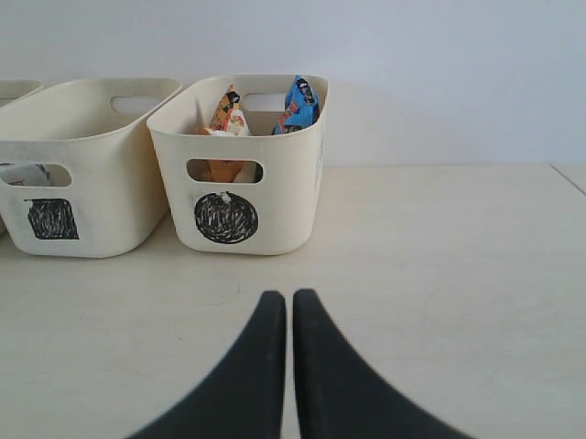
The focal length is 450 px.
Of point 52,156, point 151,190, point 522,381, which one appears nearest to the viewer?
point 522,381

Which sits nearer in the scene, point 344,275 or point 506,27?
point 344,275

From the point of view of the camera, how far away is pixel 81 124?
2.121 feet

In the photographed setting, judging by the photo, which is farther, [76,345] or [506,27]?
[506,27]

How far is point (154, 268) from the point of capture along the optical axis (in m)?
0.485

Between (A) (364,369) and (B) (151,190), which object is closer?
(A) (364,369)

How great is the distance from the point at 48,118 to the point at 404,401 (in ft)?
2.079

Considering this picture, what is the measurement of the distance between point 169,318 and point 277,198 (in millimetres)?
152

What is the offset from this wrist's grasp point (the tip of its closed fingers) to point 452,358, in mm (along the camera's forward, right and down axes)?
(245, 130, 94)

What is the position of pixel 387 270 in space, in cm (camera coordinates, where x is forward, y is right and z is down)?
(46.8, 9.9, 7.1)

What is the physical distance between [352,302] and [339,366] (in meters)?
0.357

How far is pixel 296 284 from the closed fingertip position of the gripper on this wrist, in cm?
33.6

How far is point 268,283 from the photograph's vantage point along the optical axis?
1.493 ft

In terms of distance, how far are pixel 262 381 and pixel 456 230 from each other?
0.499m

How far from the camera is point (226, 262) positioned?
19.26 inches

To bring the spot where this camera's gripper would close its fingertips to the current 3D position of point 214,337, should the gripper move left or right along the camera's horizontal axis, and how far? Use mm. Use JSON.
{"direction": "left", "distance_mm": 67}

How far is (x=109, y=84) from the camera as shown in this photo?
652 mm

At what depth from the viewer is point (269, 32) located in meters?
0.609

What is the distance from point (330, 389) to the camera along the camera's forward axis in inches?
2.84

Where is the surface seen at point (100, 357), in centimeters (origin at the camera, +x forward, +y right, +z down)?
(37.8, -15.9, 12.9)

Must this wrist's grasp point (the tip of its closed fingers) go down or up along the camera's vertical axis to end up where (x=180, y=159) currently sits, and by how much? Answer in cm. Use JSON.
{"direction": "up", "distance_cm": 7.3}

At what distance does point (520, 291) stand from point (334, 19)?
397 millimetres

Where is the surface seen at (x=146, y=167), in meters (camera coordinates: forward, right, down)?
(0.485, -0.155, -0.036)

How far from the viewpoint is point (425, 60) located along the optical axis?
2.025ft

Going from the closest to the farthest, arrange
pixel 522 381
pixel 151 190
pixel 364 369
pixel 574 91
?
pixel 364 369
pixel 522 381
pixel 151 190
pixel 574 91

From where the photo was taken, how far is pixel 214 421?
0.206ft

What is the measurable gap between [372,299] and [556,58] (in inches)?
17.05
